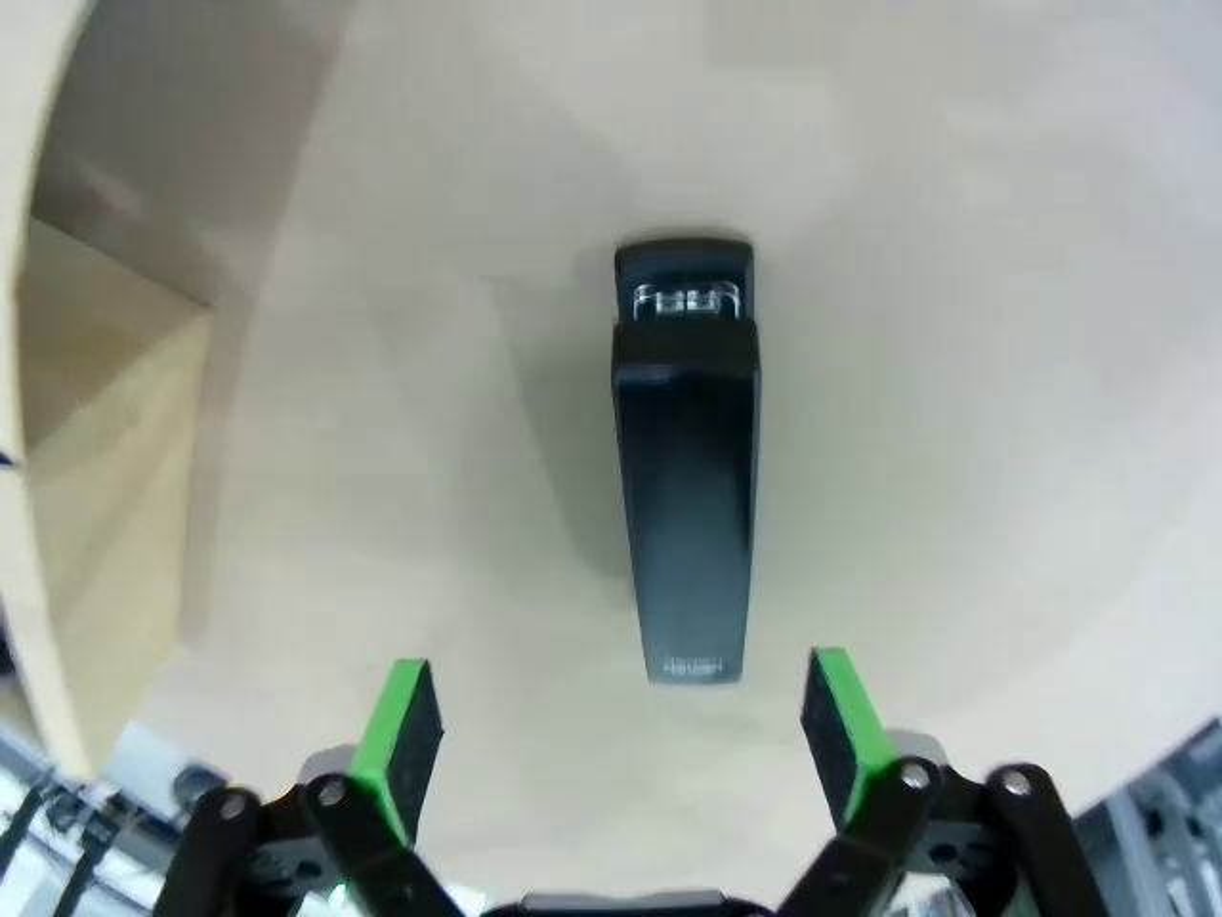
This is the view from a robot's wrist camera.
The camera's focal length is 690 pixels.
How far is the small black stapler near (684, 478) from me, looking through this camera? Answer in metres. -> 0.135 metres
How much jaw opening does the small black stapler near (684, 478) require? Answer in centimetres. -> 2.7 centimetres
